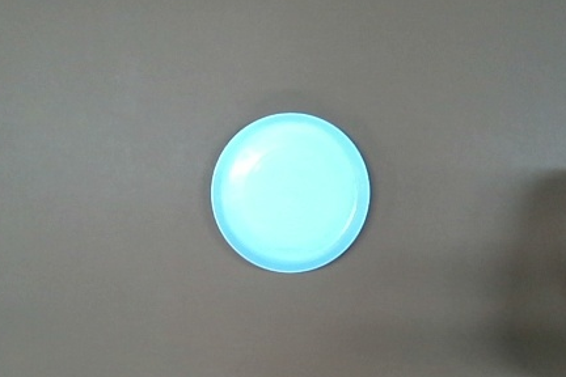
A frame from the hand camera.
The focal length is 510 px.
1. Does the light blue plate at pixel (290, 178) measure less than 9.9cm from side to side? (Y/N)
N
